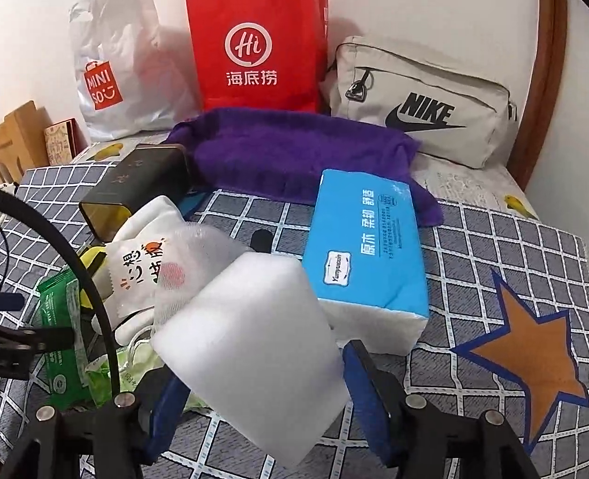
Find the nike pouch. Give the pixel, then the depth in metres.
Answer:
[422, 104], 0.400 metres

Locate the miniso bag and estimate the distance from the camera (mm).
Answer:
(115, 66), 366 mm

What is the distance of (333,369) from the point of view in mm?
106

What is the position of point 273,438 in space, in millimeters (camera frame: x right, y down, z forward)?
(-6, 72, 86)

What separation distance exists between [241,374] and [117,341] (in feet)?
0.37

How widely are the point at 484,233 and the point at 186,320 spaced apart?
34.0 centimetres

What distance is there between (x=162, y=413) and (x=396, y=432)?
0.217 ft

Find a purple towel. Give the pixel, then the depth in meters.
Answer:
(292, 150), 0.411 meters

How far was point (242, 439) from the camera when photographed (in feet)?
0.49

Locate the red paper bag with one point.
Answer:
(260, 48)

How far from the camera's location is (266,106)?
482 mm

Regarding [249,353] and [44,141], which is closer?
[249,353]

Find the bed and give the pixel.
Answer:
(497,252)

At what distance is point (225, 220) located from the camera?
30.0 centimetres

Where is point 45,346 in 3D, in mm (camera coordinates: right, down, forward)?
(-162, 65, 123)

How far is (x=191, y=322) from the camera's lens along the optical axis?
8.0 cm

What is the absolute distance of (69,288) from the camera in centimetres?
19.4

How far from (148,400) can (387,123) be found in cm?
47.7

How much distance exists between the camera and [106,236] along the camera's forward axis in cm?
26.6

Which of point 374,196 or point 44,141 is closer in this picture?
point 374,196

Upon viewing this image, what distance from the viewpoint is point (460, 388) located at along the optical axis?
0.530 ft

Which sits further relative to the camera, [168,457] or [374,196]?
[374,196]

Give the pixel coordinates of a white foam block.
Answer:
(250, 355)
